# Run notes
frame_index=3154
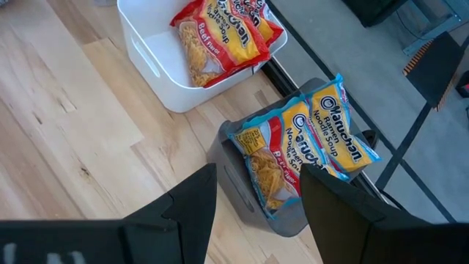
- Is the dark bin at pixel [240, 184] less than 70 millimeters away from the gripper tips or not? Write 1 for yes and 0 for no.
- 0
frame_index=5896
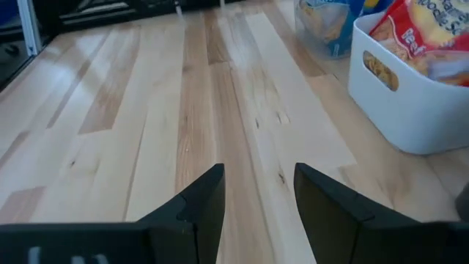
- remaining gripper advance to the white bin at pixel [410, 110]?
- 97 millimeters.
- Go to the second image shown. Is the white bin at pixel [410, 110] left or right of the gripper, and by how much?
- Right: 135 millimeters.
